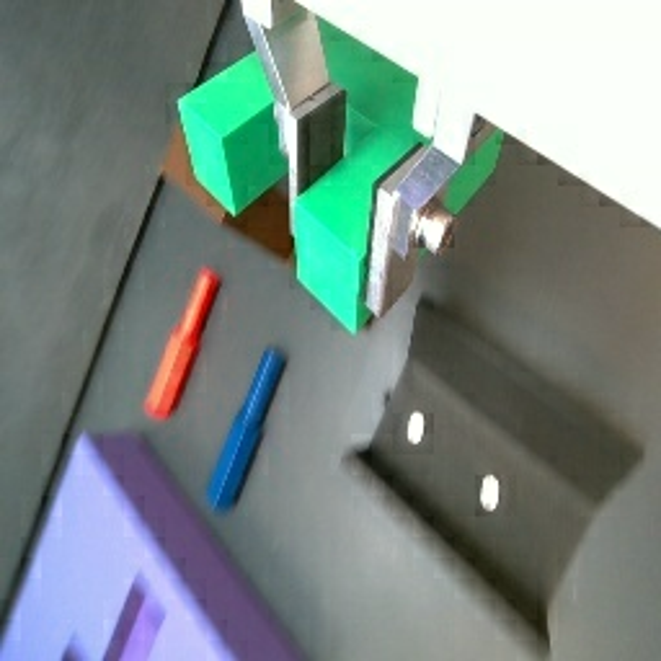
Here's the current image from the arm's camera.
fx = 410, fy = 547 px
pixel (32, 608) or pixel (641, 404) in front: Pixel (641, 404)
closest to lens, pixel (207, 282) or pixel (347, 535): Pixel (347, 535)
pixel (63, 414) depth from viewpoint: 16.1 inches
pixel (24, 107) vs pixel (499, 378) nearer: Pixel (499, 378)
